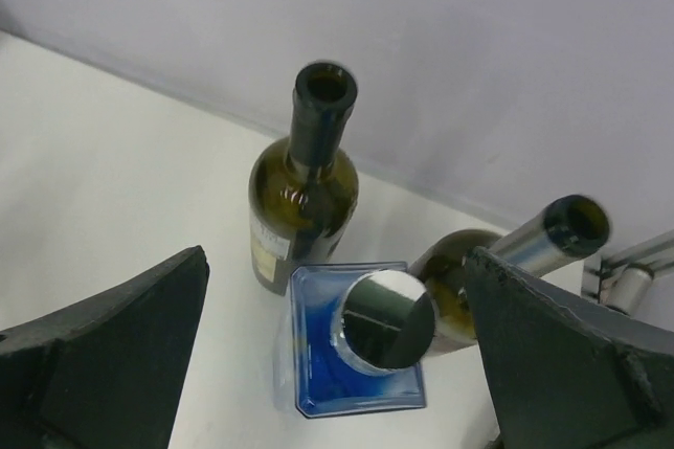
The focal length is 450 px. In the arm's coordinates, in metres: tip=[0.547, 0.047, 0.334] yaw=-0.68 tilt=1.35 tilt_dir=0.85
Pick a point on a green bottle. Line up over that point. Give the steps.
Green bottle: pixel (302, 181)
Where the gripper would land: (315, 292)
Error right in the image ≈ -0.003 m
Error up in the image ≈ 0.081 m
Image right, in the arm's axes = (cos(yaw), sin(yaw)) = (cos(-0.68), sin(-0.68)) = (0.778, -0.629)
Image up, in the arm's axes = (-sin(yaw), cos(yaw)) = (0.629, 0.778)
Move = error right · image right + error up · image up = -0.003 · (0.778, -0.629) + 0.081 · (0.629, 0.778) = (0.049, 0.065) m
Goal = tip + move = (0.547, 0.047) + (0.049, 0.065) = (0.596, 0.112) m
Length of the move = √(0.049² + 0.065²) = 0.081 m
Lined up before the move (within 0.02 m)? 0.081 ≥ 0.02, so no
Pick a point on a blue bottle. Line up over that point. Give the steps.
Blue bottle: pixel (355, 336)
Where the gripper would land: (315, 292)
Error right in the image ≈ 0.008 m
Error up in the image ≈ -0.024 m
Image right, in the arm's axes = (cos(yaw), sin(yaw)) = (cos(-0.68), sin(-0.68)) = (0.778, -0.629)
Image up, in the arm's axes = (-sin(yaw), cos(yaw)) = (0.629, 0.778)
Move = error right · image right + error up · image up = 0.008 · (0.778, -0.629) + (-0.024) · (0.629, 0.778) = (-0.009, -0.024) m
Goal = tip + move = (0.547, 0.047) + (-0.009, -0.024) = (0.538, 0.023) m
Length of the move = √((-0.009)² + (-0.024)²) = 0.026 m
Lined up before the move (within 0.02 m)? 0.026 ≥ 0.02, so no
